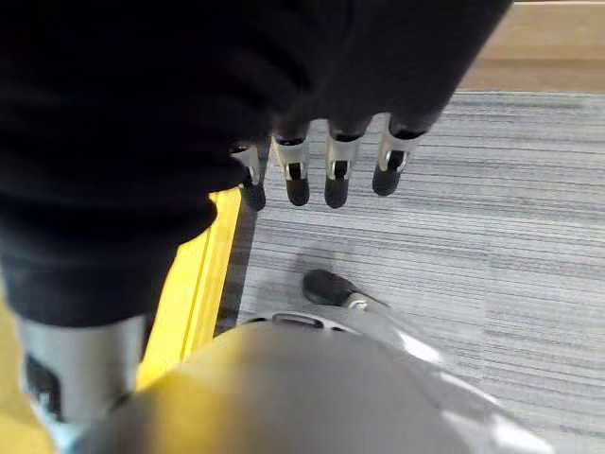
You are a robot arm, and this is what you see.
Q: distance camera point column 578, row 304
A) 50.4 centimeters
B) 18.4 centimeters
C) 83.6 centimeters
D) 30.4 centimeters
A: A
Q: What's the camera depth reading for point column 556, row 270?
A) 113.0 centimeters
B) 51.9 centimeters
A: B
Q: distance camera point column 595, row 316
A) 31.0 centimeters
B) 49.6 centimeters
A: B
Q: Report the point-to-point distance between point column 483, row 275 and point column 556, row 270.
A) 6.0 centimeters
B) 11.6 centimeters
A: B
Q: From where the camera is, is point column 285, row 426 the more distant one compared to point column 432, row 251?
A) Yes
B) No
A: B
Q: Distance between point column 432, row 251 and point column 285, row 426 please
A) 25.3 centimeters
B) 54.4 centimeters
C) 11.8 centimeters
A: B
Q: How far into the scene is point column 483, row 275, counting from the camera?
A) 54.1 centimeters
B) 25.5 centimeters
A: A
